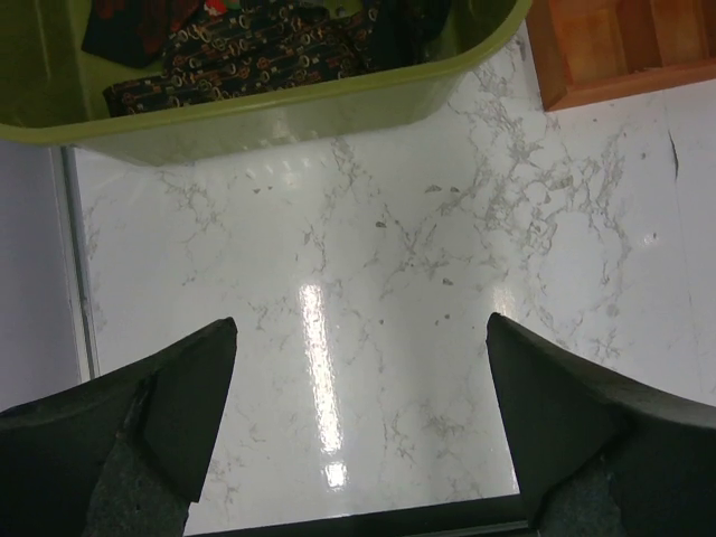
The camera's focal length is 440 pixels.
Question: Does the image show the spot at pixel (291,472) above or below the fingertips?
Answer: below

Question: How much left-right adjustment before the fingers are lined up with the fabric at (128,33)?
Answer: left: 212mm

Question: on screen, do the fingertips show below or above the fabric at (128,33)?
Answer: below

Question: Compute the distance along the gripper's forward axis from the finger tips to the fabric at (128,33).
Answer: 337mm

